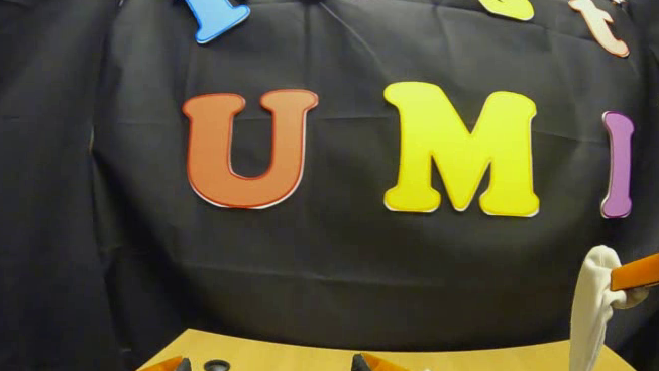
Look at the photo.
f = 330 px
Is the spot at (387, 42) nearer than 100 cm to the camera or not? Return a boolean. true
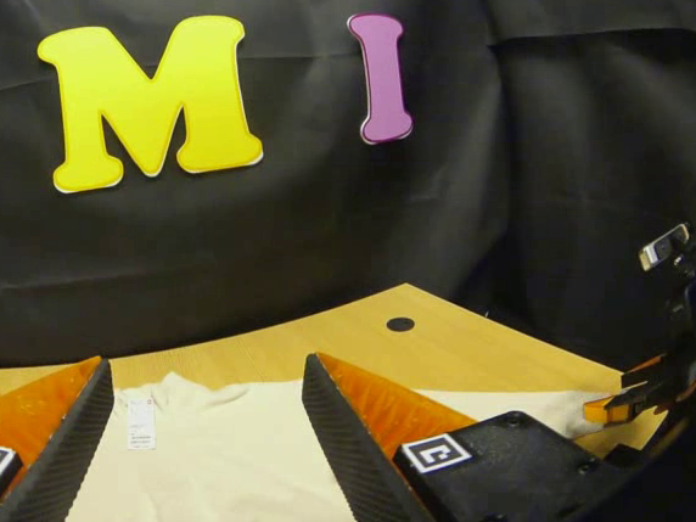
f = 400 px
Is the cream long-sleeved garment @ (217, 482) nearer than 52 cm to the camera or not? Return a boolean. true
